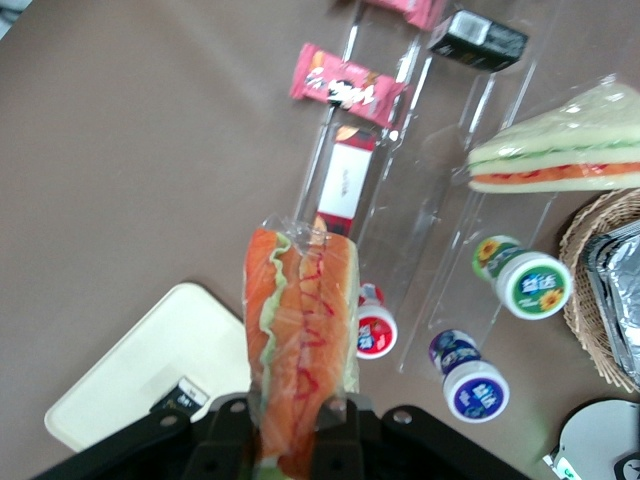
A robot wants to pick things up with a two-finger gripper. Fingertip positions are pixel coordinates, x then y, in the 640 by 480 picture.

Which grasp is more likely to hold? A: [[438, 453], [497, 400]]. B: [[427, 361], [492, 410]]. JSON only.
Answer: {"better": "B", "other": "slips"}

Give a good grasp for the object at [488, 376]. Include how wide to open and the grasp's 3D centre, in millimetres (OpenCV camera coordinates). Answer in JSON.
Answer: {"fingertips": [[432, 396], [504, 361]], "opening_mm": 76, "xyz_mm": [138, 133, 367]}

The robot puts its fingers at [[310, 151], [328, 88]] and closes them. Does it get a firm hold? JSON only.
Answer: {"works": false, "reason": "finger_hits_object"}

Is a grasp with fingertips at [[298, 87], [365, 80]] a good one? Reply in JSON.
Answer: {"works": false, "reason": "too_narrow"}

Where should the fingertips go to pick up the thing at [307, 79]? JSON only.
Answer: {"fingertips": [[338, 119], [357, 58]]}

